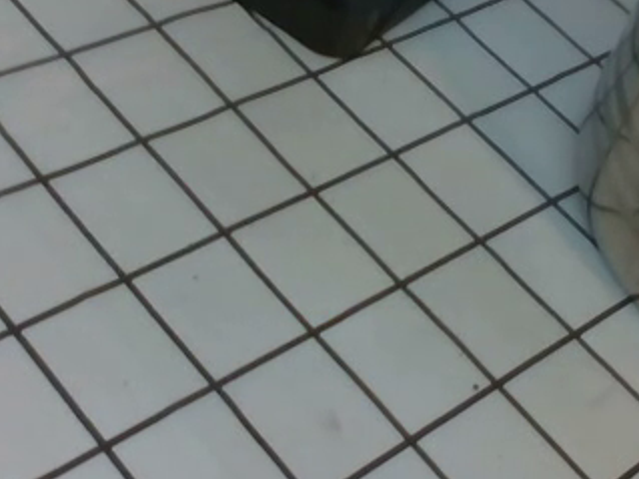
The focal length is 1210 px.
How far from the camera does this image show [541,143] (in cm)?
46.9

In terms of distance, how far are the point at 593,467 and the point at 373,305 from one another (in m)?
0.087

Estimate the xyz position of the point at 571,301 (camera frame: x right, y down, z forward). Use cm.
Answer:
(8.8, 2.2, 42.0)

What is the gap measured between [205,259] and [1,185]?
0.070 meters

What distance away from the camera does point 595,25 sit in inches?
20.70

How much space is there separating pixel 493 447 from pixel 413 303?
0.189 ft

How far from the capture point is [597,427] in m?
0.387

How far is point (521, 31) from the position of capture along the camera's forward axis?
0.512 m

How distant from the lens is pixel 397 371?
15.11 inches

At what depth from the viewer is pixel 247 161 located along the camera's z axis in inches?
16.87

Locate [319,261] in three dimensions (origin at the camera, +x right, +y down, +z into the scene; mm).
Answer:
(0, 7, 406)

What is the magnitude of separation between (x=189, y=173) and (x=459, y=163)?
0.337 ft

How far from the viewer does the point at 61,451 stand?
1.115 feet

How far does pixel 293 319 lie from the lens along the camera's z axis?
388 millimetres

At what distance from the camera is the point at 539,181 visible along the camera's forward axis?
0.456 m

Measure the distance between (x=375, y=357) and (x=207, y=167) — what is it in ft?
0.302

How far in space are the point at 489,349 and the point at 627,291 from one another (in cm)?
6.3

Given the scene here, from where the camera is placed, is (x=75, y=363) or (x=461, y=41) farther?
(x=461, y=41)

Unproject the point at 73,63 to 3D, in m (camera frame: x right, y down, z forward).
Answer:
(-0.088, -0.063, 0.440)
